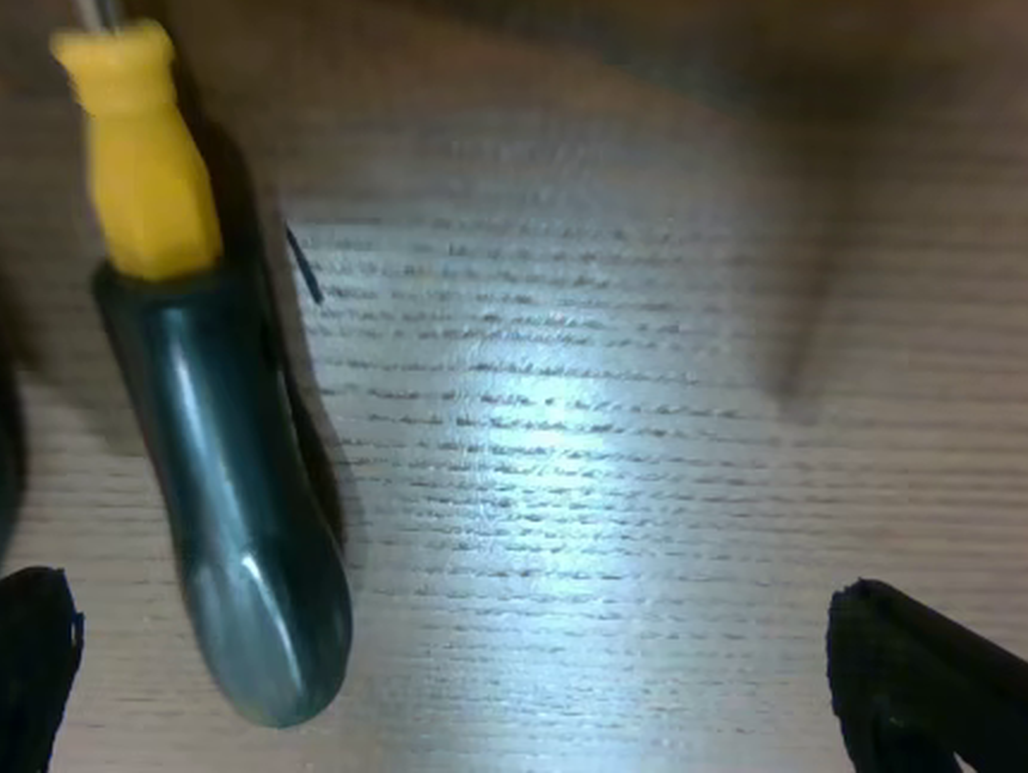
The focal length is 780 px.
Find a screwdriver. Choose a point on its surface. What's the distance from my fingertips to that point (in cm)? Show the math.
Where the fingertips would meet: at (447, 619), depth ≈ 9.5 cm
Screwdriver: at (180, 302), depth ≈ 8.3 cm
Ahead = object depth − fingertip depth = 8.3 − 9.5 = -1.2 cm
Right of the fingertips ≈ -2.8 cm
Down from the fingertips ≈ -3.8 cm
Total distance = √(ahead² + right² + down²) = √((-1.2)² + (-2.8)² + (-3.8)²) = 4.9 cm
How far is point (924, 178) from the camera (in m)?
0.09
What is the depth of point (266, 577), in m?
0.10
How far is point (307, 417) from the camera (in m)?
0.11
